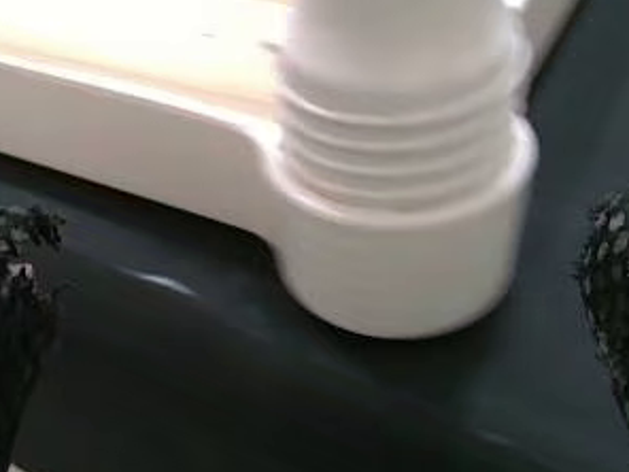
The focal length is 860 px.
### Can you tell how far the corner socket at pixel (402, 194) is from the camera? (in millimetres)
The depth of the corner socket at pixel (402, 194) is 153 mm.

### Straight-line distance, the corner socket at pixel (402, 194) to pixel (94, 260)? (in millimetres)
The segment joining the corner socket at pixel (402, 194) and pixel (94, 260) has a length of 78 mm.

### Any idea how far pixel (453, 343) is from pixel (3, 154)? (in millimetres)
The direct distance between pixel (453, 343) and pixel (3, 154) works out to 131 mm.

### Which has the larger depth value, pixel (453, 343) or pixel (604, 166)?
Depth comparison of pixel (453, 343) and pixel (604, 166): the farther is pixel (604, 166).

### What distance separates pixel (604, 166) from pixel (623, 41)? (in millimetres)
distance from pixel (604, 166) to pixel (623, 41) is roughly 63 mm

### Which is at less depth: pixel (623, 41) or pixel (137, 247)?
Of pixel (623, 41) and pixel (137, 247), the lower depth value goes to pixel (137, 247).

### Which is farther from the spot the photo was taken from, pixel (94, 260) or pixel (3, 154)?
In this photo, of pixel (94, 260) and pixel (3, 154), the more distant one is pixel (3, 154).

